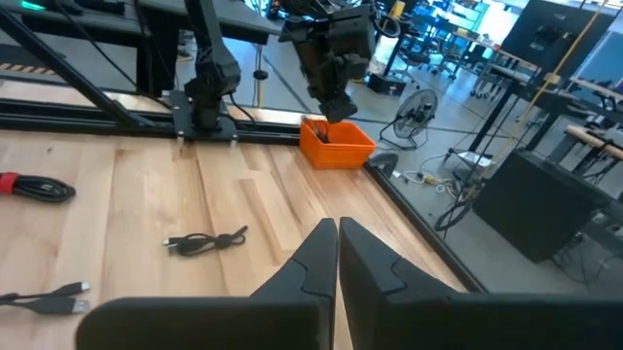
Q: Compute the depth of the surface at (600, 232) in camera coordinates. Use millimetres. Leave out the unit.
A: 2284
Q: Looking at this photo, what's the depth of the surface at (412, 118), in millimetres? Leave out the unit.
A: 3234
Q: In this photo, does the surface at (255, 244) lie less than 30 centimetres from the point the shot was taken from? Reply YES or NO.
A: NO
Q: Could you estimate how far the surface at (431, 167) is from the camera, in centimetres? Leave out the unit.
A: 306.4
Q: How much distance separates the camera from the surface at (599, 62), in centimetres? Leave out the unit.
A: 425.2
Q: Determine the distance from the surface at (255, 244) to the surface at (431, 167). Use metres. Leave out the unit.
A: 2.893
